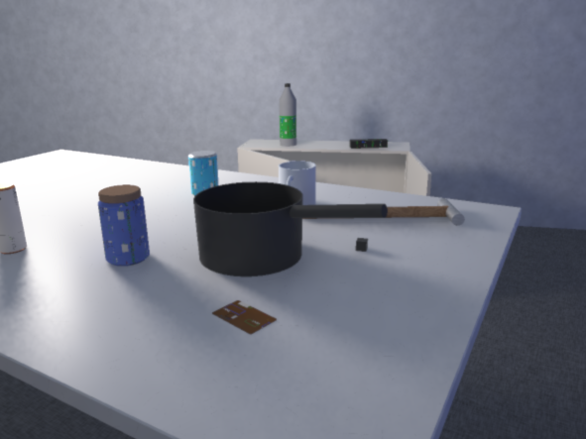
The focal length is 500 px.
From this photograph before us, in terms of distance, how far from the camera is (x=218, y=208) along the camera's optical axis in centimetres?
99.4

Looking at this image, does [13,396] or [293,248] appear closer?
[293,248]

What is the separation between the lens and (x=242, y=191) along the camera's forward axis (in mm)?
1009

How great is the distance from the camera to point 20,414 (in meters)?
1.595

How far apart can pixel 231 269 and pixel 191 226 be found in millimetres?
274

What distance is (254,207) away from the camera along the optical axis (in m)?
1.022

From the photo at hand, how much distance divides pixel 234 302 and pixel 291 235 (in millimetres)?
166

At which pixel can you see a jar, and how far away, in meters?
[123,225], 0.874 meters

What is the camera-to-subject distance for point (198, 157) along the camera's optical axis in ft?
4.145

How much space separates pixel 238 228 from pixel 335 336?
24.9 cm

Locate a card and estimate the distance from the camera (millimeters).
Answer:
[244,316], 737 millimeters

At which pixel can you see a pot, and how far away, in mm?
[262,232], 837 mm

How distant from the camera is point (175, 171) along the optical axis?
1.561 metres

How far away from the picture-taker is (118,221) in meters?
0.869

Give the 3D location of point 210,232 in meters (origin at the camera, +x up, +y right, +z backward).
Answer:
(-0.022, -0.141, -0.854)

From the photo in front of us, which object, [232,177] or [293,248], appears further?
[232,177]

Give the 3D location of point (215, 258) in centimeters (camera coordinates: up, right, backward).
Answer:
(-6.7, -13.5, -86.7)

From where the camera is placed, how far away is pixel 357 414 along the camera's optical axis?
0.548m

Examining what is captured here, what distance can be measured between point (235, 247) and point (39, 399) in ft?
4.111

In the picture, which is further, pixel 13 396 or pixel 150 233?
pixel 13 396

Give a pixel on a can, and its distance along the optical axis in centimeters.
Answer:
(202, 170), 127.4 centimeters
